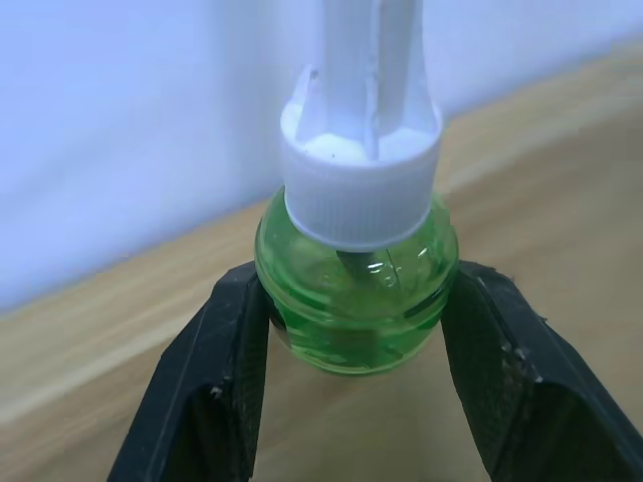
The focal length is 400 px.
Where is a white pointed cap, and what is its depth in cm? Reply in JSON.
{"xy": [363, 121], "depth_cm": 5.6}
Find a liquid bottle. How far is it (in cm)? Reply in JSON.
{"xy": [356, 245], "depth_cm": 6.5}
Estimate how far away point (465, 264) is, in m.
0.082
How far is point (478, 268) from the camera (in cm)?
7.9
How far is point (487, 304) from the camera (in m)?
0.069
